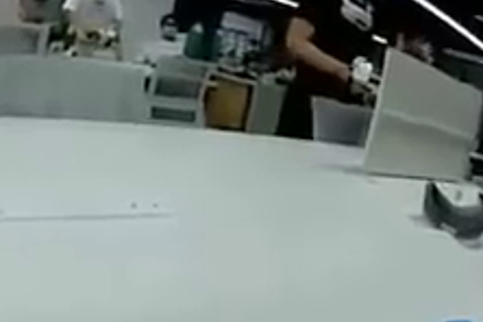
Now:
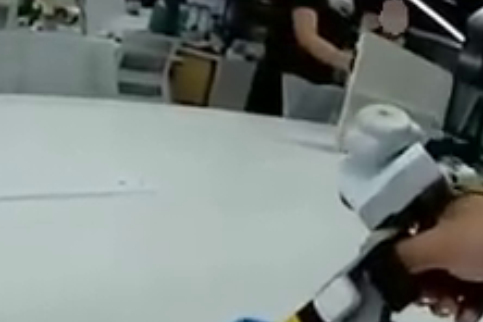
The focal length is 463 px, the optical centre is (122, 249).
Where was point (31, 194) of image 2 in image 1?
[49, 216]
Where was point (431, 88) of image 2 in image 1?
[460, 106]
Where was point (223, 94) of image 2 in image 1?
[258, 119]
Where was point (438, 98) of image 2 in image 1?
[467, 117]
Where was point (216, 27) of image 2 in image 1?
[254, 52]
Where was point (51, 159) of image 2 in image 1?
[73, 182]
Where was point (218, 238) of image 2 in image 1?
[236, 260]
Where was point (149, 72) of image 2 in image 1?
[183, 98]
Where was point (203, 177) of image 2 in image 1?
[226, 200]
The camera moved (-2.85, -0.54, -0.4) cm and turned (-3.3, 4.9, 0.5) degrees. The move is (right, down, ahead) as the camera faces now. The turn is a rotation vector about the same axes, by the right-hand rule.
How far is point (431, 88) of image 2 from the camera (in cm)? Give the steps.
Match in image 1: (460, 106)
Lens distortion: too large to triangulate
Depth ≈ 132.0 cm
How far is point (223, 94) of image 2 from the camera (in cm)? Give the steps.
Match in image 1: (258, 119)
Lens distortion: too large to triangulate
Depth ≈ 448.8 cm
